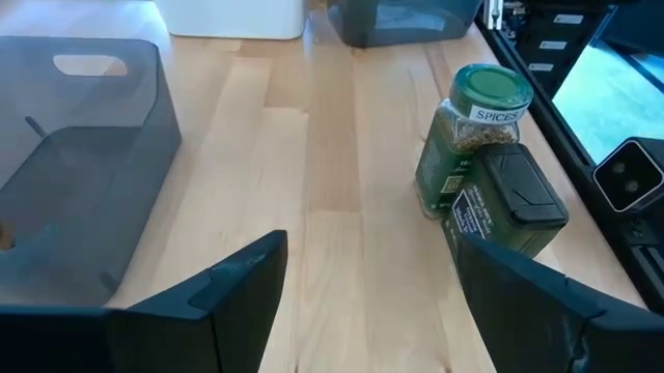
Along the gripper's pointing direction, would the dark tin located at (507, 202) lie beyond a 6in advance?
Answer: No
